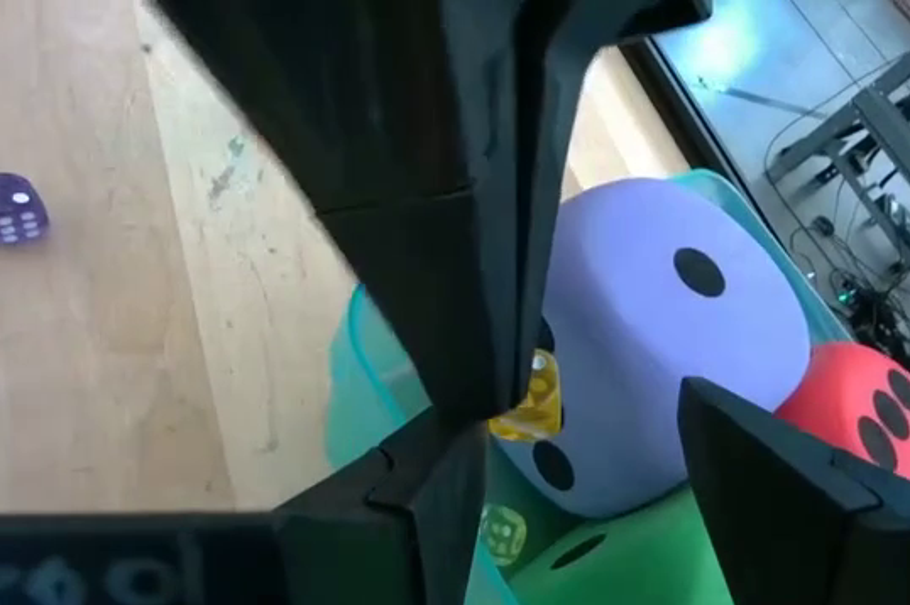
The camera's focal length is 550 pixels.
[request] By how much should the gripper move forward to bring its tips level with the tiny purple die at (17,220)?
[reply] Approx. 5.1 centimeters
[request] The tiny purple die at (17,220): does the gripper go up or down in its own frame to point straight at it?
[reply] Up
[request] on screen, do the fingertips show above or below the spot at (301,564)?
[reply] Above
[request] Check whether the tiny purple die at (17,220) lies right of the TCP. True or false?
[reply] False
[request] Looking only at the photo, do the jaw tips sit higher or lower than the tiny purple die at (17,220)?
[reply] Lower
